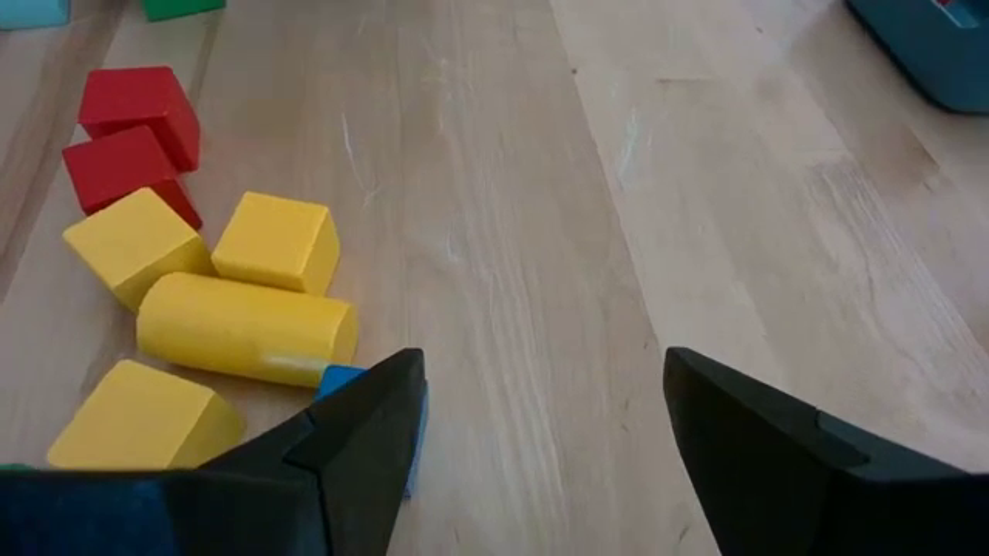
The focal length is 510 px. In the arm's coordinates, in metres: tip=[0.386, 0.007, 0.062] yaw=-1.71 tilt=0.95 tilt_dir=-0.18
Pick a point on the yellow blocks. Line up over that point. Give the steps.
Yellow blocks: pixel (232, 294)
Spot straight below the gripper: (520, 450)
Error right in the image: about -0.093 m
Error up in the image: about 0.037 m
Image right, in the arm's axes = (cos(yaw), sin(yaw)) = (cos(-1.71), sin(-1.71)) = (-0.139, -0.990)
Image up, in the arm's axes = (-sin(yaw), cos(yaw)) = (0.990, -0.139)
Move = error right * image right + error up * image up = -0.093 * (-0.139, -0.990) + 0.037 * (0.990, -0.139) = (0.050, 0.087) m
Goal = tip + move = (0.386, 0.007) + (0.050, 0.087) = (0.436, 0.094) m
Distance to move = sqrt(0.050^2 + 0.087^2) = 0.100 m
Lined up before moving (within 0.02 m)? 0.100 >= 0.02, so no
